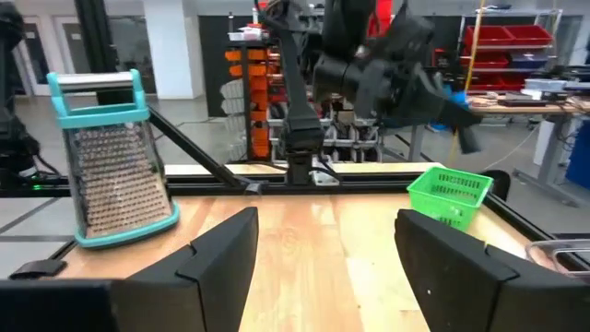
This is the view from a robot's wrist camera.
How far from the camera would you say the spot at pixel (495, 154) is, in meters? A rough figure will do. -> 3.24 m
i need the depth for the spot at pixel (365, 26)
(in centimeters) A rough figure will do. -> 36 cm
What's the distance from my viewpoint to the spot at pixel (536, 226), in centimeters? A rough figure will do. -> 47 cm
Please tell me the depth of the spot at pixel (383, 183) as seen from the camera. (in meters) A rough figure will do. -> 0.65 m
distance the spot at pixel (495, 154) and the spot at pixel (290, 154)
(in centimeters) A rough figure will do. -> 342 cm
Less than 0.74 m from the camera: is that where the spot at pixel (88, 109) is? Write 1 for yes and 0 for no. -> 1
